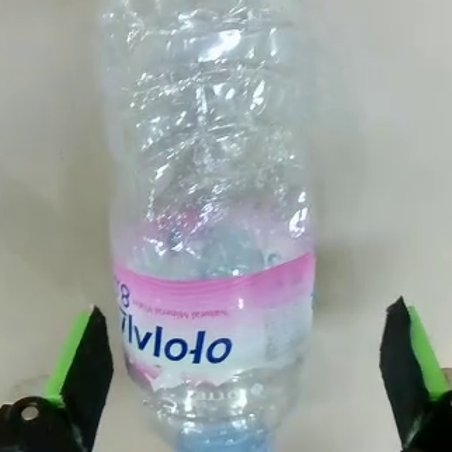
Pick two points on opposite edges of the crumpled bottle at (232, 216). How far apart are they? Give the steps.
Actual span ≈ 5.0 cm
Opposite edges: (109, 218), (313, 216)
Span in the image = √((313 - 109)² + (218 - 216)²) = 204 px
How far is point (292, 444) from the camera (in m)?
0.192
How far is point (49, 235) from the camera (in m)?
0.158
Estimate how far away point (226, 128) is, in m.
0.108
